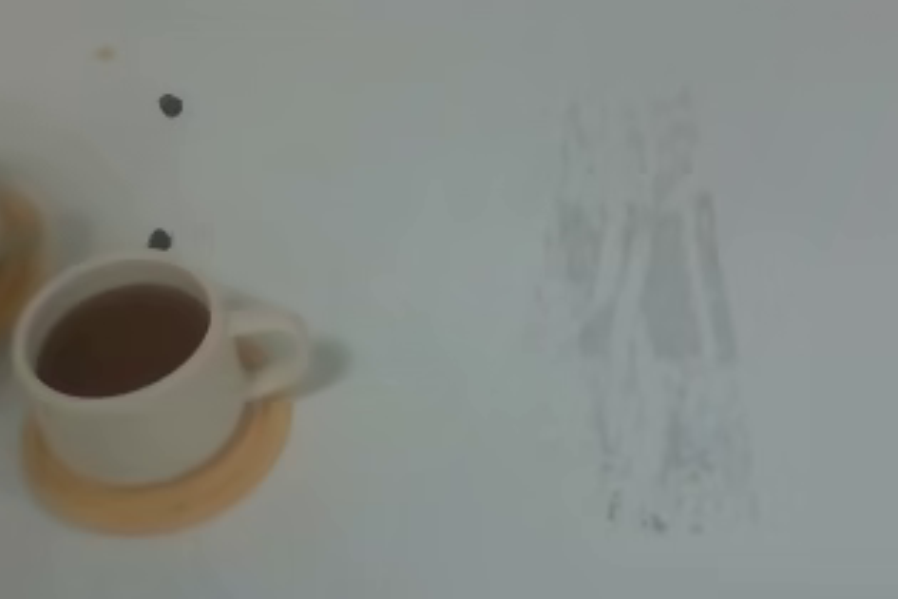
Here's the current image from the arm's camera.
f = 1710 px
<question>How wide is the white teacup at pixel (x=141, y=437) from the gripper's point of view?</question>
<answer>58 millimetres</answer>
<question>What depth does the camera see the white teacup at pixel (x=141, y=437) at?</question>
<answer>431 millimetres</answer>
